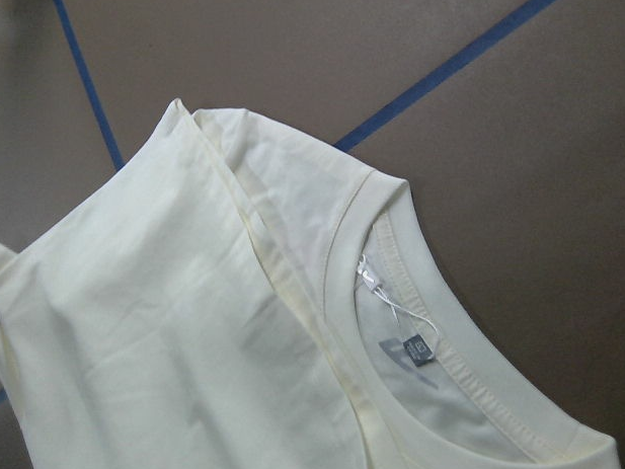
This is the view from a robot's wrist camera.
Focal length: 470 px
<question>Estimate the camera's range to pixel (x=230, y=112).
A: 1.565 m
B: 0.739 m
C: 3.313 m
D: 0.349 m</question>
<answer>D</answer>
<question>Pixel (x=56, y=22) vs pixel (x=272, y=151): how much deeper into the scene is the first?
A: 0.235 m
B: 0.139 m</question>
<answer>B</answer>
<question>How far back from the lens is pixel (x=565, y=312)?
A: 0.236 m
B: 0.106 m
C: 0.071 m
D: 0.158 m</question>
<answer>A</answer>
<question>What's the distance from my viewpoint to pixel (x=600, y=260)?
A: 0.442 m
B: 0.233 m</question>
<answer>B</answer>
<question>I'd like the distance from the camera to pixel (x=602, y=105).
A: 0.243 m
B: 0.135 m</question>
<answer>A</answer>
<question>Along the viewing direction, how far away is pixel (x=513, y=199)?
A: 0.182 m
B: 0.358 m
C: 0.255 m</question>
<answer>C</answer>
